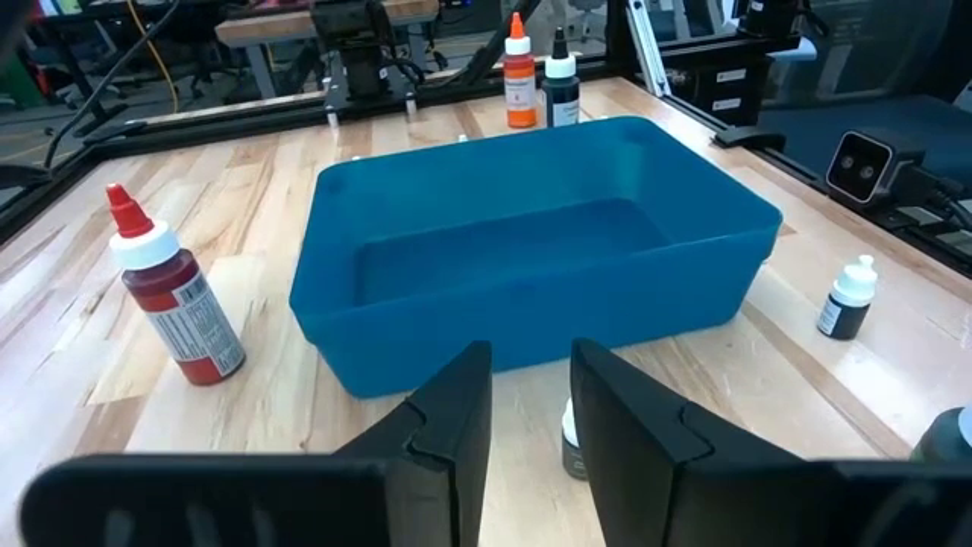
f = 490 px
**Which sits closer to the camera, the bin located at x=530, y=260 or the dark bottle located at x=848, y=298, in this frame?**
Looking at the bin located at x=530, y=260 and the dark bottle located at x=848, y=298, what sits nearer the lens is the dark bottle.

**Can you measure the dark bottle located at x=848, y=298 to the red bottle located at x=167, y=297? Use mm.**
A string stretched from the dark bottle located at x=848, y=298 to the red bottle located at x=167, y=297 would measure 356mm.

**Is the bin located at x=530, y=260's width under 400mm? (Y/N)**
Y

